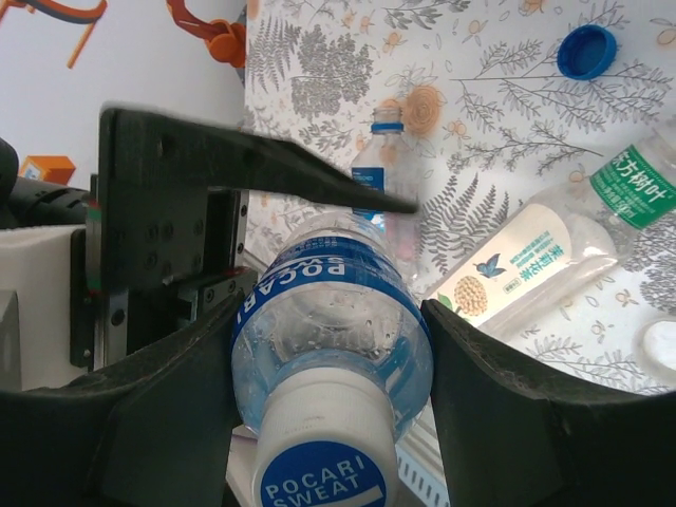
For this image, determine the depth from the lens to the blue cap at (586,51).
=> Around 25.8 centimeters.
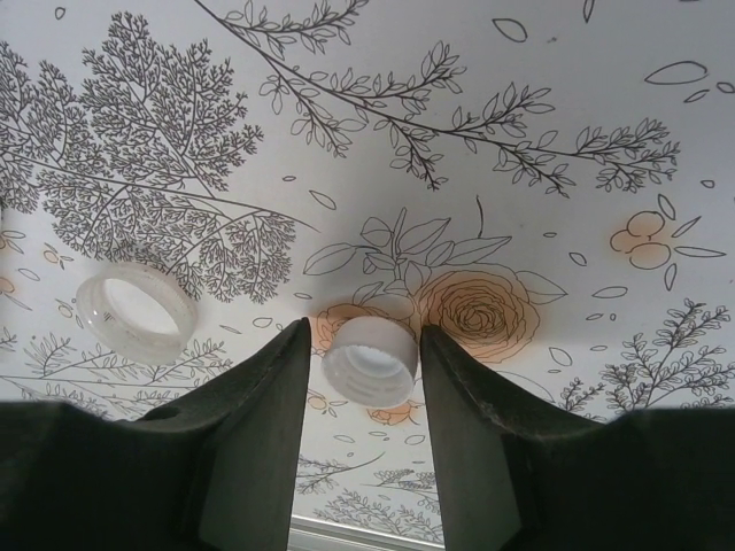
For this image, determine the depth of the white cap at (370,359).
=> Around 14.7 centimeters.
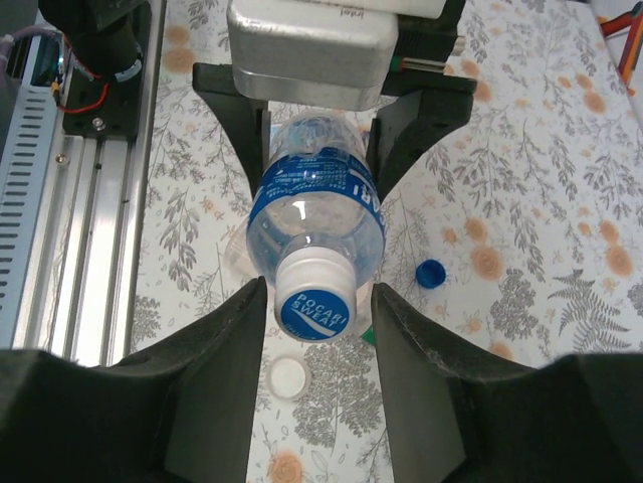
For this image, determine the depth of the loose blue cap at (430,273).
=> Around 43.7 centimeters.
